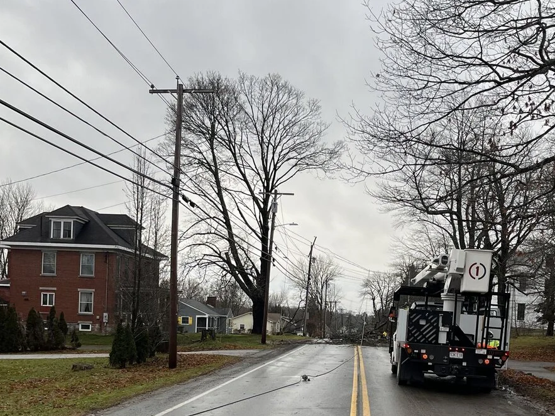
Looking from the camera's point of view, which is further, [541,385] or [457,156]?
[541,385]

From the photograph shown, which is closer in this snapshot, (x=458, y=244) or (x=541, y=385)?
(x=541, y=385)

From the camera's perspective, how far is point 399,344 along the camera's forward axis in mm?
17617

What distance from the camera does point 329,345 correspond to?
41.9m

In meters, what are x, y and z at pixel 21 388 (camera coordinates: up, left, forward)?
(-4.54, 6.44, 17.07)

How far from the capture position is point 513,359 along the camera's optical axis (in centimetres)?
3262

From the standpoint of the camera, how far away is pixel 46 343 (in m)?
33.4

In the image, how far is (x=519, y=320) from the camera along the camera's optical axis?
215 ft

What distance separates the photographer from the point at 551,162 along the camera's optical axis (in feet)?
40.2

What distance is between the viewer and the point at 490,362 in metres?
15.9

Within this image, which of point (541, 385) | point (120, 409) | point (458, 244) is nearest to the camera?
point (120, 409)

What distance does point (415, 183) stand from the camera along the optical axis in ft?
48.8

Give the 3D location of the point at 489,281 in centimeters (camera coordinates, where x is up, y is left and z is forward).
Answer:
(-172, -496, 1521)

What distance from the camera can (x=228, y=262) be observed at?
149 feet

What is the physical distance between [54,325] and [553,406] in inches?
1036

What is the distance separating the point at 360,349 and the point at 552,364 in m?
11.0

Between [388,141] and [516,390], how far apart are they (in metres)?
8.92

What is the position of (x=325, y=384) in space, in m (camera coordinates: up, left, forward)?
(-4.58, -1.27, 17.21)

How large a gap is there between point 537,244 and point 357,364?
11052mm

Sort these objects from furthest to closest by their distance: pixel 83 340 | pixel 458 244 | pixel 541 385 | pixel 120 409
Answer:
pixel 83 340 > pixel 458 244 > pixel 541 385 > pixel 120 409

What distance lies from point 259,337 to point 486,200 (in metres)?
33.1

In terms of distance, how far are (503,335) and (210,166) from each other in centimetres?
3037

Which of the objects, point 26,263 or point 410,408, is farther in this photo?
point 26,263
